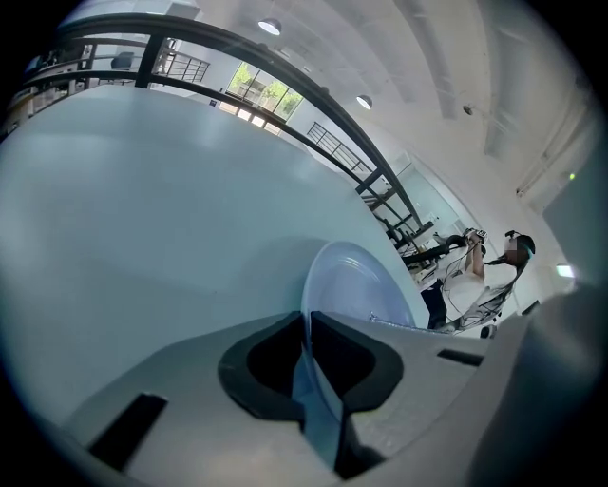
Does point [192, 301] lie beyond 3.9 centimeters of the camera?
yes
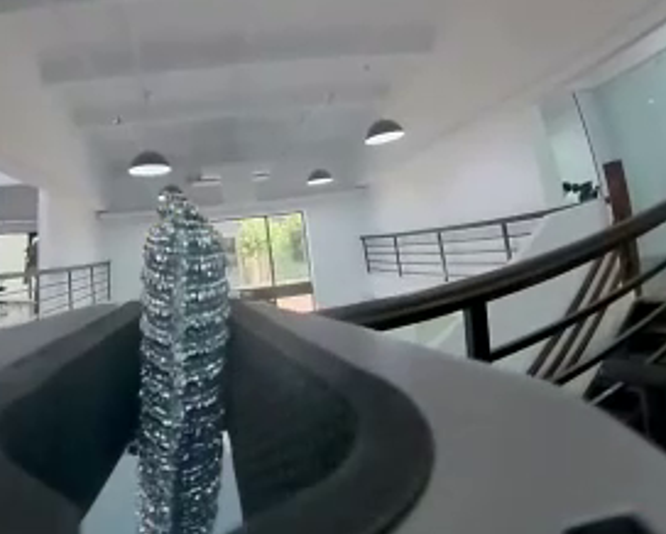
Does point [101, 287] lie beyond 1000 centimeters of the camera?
no
